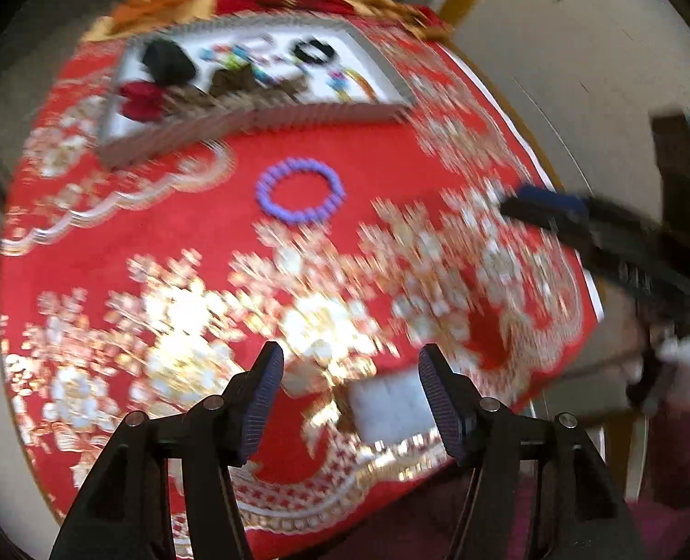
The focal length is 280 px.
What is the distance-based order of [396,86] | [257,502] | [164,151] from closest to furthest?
[257,502], [164,151], [396,86]

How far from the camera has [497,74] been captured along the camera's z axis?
1.970 ft

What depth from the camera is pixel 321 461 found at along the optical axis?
0.170m

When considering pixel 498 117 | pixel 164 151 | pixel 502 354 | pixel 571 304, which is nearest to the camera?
pixel 164 151

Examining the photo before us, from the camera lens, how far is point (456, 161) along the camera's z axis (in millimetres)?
307

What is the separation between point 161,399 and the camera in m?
0.150

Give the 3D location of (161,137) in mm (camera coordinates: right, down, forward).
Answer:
(-154, -119, 179)

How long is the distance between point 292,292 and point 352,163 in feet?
0.452

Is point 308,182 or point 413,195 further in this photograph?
point 413,195

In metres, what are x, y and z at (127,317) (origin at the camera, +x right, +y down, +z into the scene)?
(-0.155, 0.026, 0.157)

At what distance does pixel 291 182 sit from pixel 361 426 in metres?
0.193

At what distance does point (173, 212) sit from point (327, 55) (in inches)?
11.56

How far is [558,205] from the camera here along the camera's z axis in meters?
0.155

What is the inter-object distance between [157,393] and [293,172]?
0.203 metres

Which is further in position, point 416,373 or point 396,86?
point 396,86

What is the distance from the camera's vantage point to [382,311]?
8.60 inches

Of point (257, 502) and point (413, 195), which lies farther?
point (413, 195)

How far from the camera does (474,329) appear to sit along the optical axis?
0.791 feet

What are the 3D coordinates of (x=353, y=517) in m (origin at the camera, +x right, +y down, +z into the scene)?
(0.005, 0.182, 0.161)

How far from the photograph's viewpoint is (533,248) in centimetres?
31.0

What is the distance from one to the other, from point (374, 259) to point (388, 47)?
41.8 centimetres

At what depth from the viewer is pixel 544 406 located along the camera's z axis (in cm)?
85.2

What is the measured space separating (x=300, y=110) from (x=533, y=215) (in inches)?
8.24
